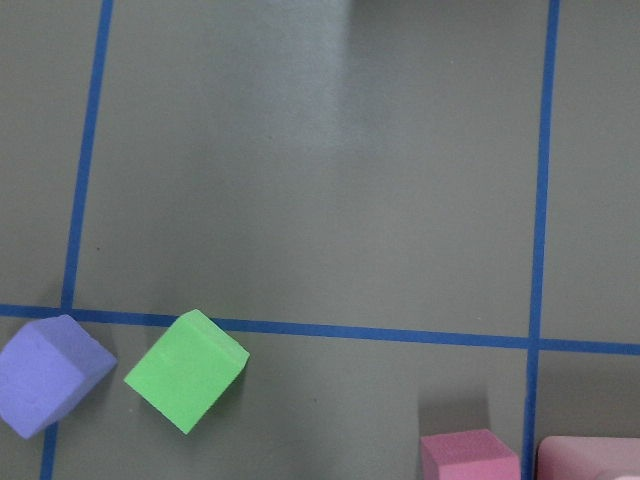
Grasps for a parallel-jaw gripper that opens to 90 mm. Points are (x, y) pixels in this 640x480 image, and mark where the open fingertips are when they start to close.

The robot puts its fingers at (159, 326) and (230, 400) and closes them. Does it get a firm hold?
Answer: Yes

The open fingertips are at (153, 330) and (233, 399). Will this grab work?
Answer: Yes

